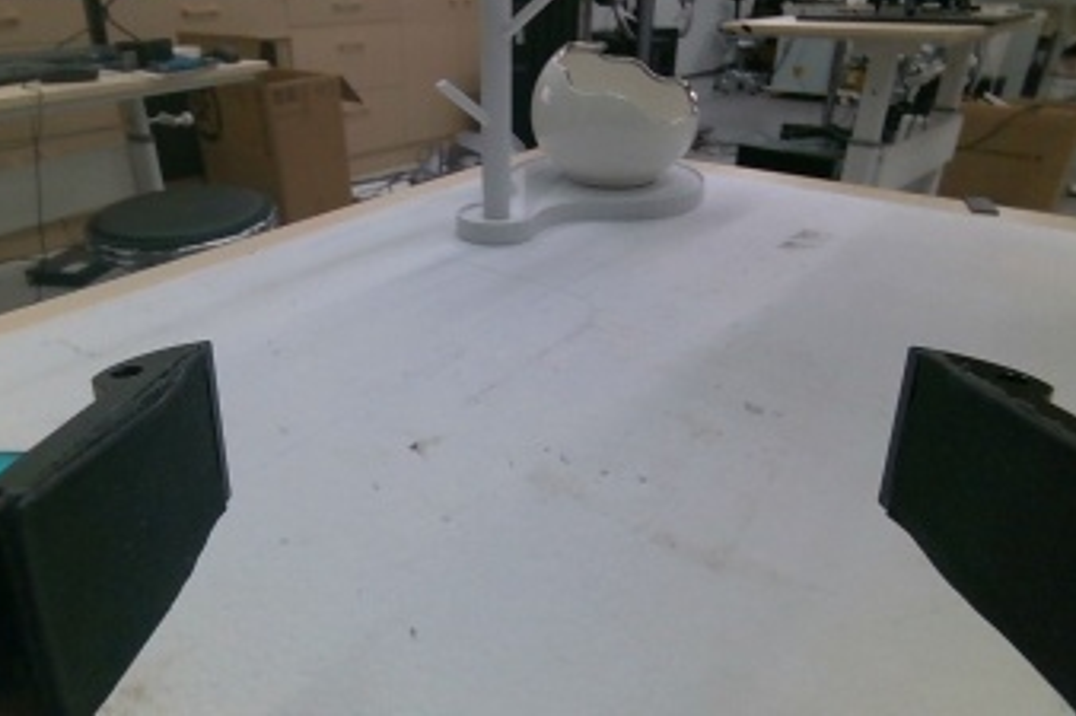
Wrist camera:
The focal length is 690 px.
> Edge to edge, how wide is the white bowl? A rough figure will do.
Around 5 in.
> Depth to the white bowl, please. A rough figure will do.
Around 20 in.
